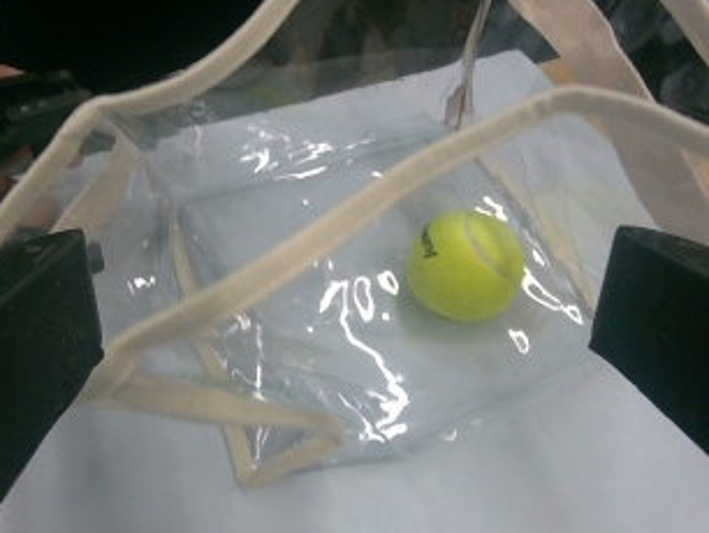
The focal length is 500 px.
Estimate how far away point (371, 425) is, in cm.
28.5
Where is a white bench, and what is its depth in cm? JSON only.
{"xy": [469, 487], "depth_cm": 26.9}
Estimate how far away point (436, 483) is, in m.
0.270
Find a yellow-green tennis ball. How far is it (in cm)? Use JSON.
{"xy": [466, 263], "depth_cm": 28.5}
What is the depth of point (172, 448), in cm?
28.0
